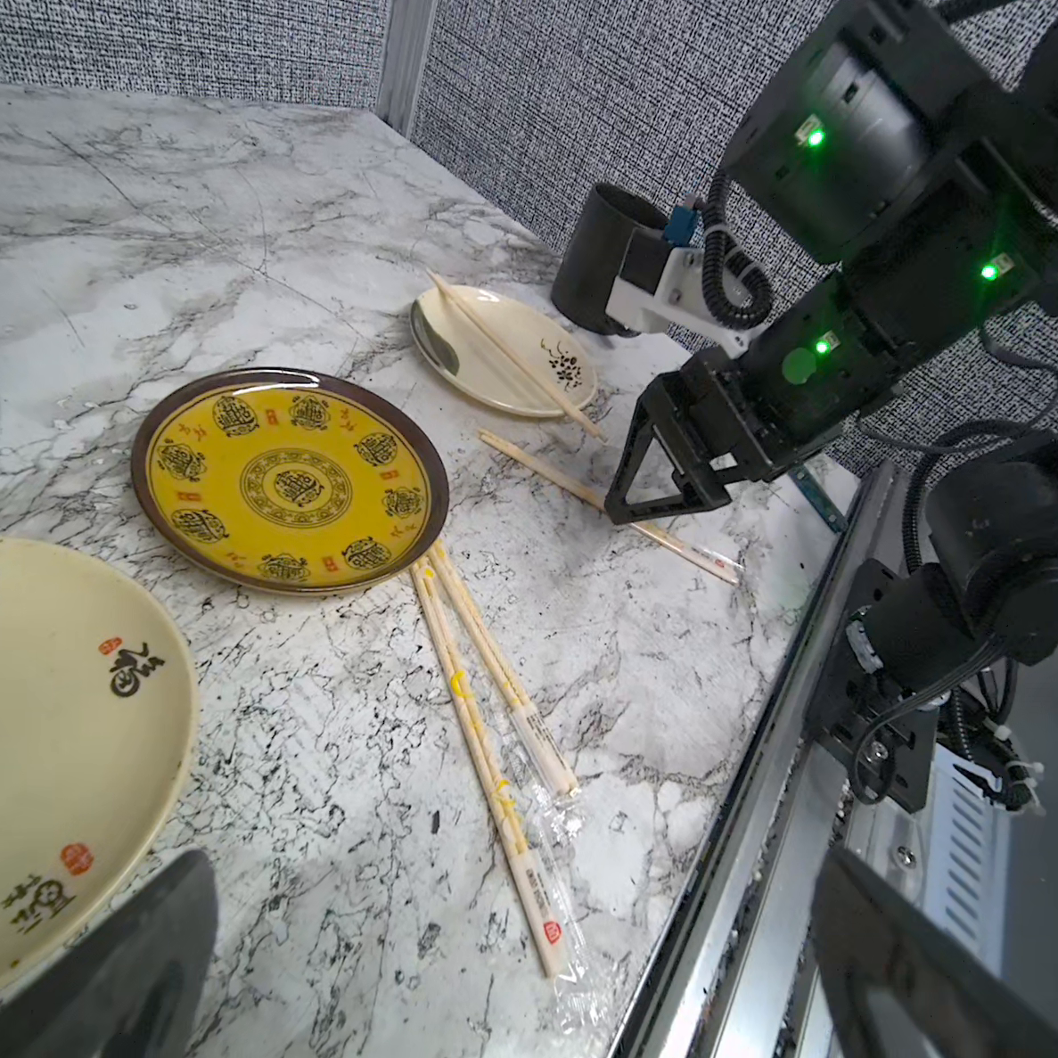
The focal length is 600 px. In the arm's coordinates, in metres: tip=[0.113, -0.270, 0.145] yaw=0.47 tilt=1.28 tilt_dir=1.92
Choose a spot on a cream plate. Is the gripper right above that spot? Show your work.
Cream plate: pixel (450, 340)
Going straight down, the gripper lands at: (346, 1021)
Gap right in the picture ≈ 0.005 m
Gap up in the picture ≈ 0.380 m
Picture right, in the arm's axes = (cos(yaw), sin(yaw)) = (cos(0.47), sin(0.47)) = (0.892, 0.453)
Picture up, in the arm's axes = (-sin(yaw), cos(yaw)) = (-0.453, 0.892)
Move = gap right × picture right + gap up × picture up = 0.005 × (0.892, 0.453) + 0.380 × (-0.453, 0.892) = (-0.168, 0.341) m
Target = tip + move = (0.113, -0.270) + (-0.168, 0.341) = (-0.055, 0.071) m
Distance to move = √((-0.168)² + 0.341²) = 0.380 m
Lined up (within 0.02 m)? 0.380 ≥ 0.02, so no
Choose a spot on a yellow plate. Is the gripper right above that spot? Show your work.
Yellow plate: pixel (290, 478)
Going straight down, the gripper lands at: (346, 1021)
Gap right in the picture ≈ -0.068 m
Gap up in the picture ≈ 0.206 m
Picture right, in the arm's axes = (cos(yaw), sin(yaw)) = (cos(0.47), sin(0.47)) = (0.892, 0.453)
Picture up, in the arm's axes = (-sin(yaw), cos(yaw)) = (-0.453, 0.892)
Move = gap right × picture right + gap up × picture up = -0.068 × (0.892, 0.453) + 0.206 × (-0.453, 0.892) = (-0.154, 0.153) m
Target = tip + move = (0.113, -0.270) + (-0.154, 0.153) = (-0.041, -0.117) m
Distance to move = √((-0.154)² + 0.153²) = 0.217 m
Lined up (within 0.02 m)? 0.217 ≥ 0.02, so no
